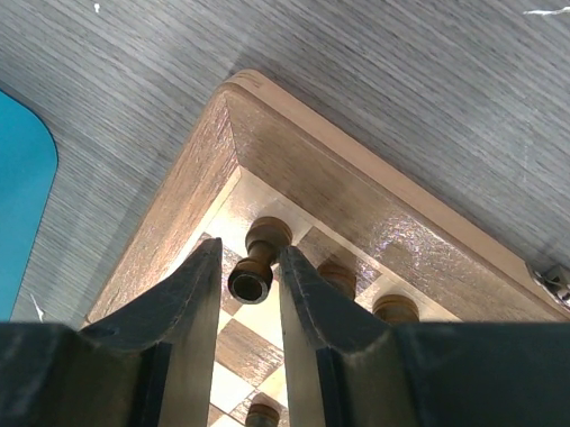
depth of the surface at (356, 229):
15.4cm.
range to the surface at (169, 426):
6.6cm.
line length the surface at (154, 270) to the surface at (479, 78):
14.2cm.
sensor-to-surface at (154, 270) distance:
18.4cm.
